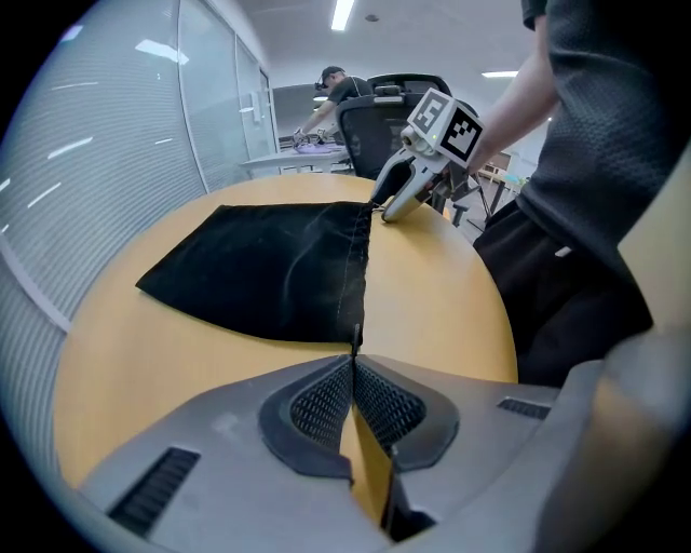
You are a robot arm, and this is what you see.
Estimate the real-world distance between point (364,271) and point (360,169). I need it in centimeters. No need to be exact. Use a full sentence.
A string stretched from point (364,271) to point (360,169) would measure 65 cm.
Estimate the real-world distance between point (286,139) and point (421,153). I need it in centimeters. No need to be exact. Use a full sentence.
A string stretched from point (286,139) to point (421,153) would measure 494 cm.
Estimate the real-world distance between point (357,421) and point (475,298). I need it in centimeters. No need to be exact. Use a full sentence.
A string stretched from point (357,421) to point (475,298) would measure 16 cm.
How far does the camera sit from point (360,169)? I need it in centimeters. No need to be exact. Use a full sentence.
Point (360,169) lies at roughly 63 cm from the camera.
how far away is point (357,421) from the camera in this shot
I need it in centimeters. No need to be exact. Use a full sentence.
Point (357,421) has a depth from the camera of 10 cm.
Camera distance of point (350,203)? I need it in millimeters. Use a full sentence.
In this image, the depth of point (350,203) is roughly 273 mm.
